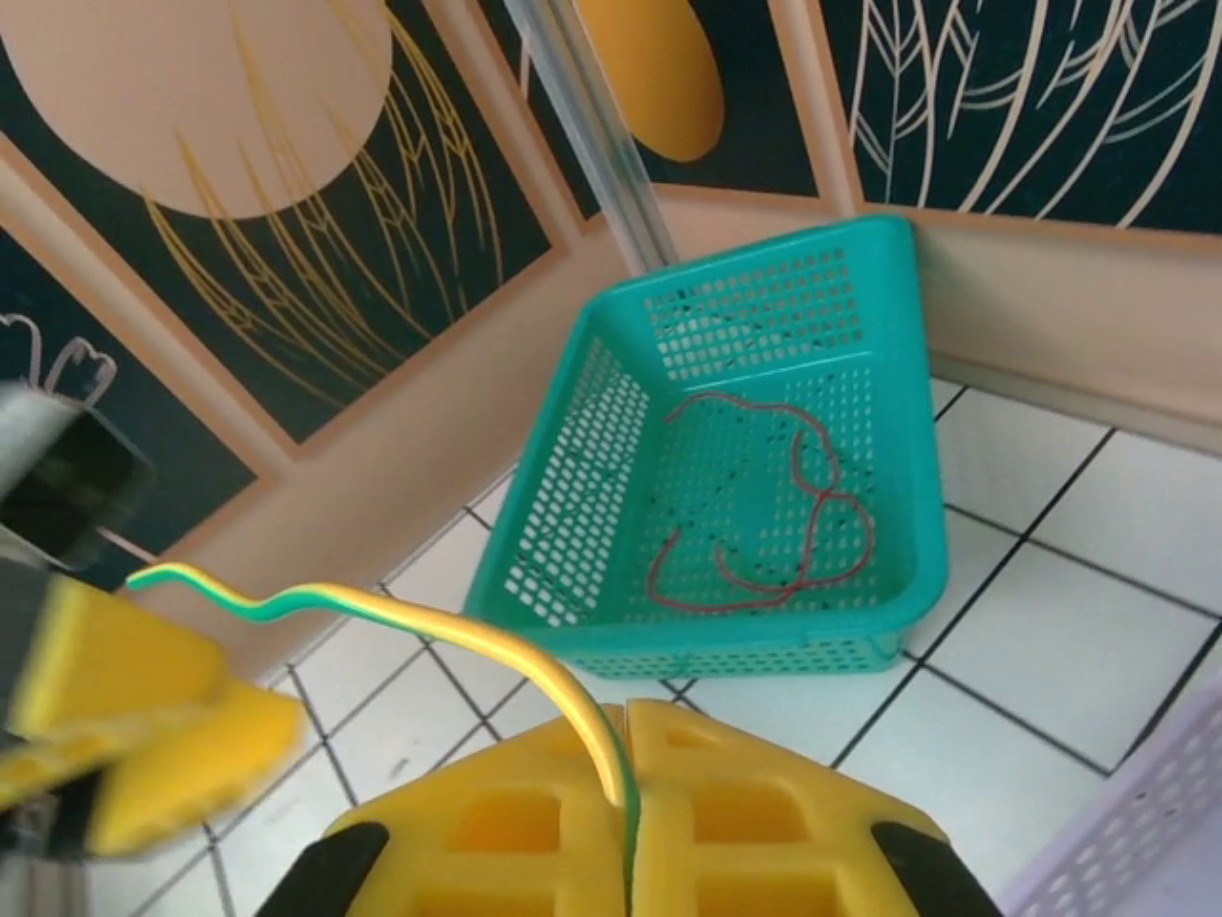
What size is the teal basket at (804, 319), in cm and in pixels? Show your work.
True size: about 25.6 cm
Edges: (519, 469), (933, 439)
Size in pixels = sqrt((933 - 519)^2 + (469 - 439)^2) = 415 px
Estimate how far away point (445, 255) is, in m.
0.689
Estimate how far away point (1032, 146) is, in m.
0.424
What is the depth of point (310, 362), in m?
0.652
